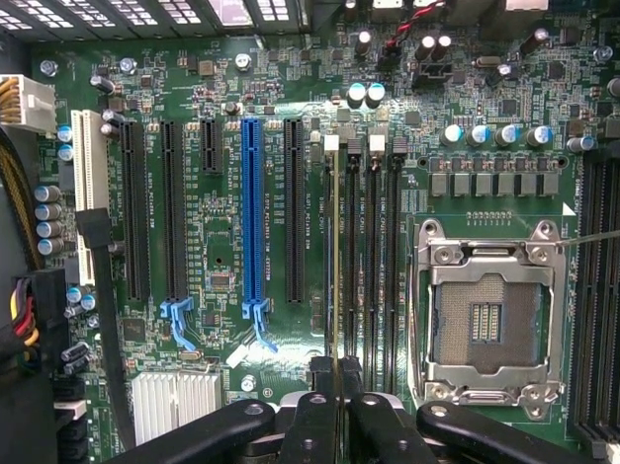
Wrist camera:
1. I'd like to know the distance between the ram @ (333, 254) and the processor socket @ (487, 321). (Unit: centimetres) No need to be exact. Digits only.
8
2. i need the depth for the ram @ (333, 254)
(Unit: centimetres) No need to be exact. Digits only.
19
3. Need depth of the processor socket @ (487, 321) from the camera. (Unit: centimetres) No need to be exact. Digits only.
19
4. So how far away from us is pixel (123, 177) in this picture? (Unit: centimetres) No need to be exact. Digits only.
19
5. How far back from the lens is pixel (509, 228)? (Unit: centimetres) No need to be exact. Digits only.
19
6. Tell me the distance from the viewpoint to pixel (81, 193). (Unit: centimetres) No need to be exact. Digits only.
19
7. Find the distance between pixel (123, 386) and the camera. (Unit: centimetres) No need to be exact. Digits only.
21
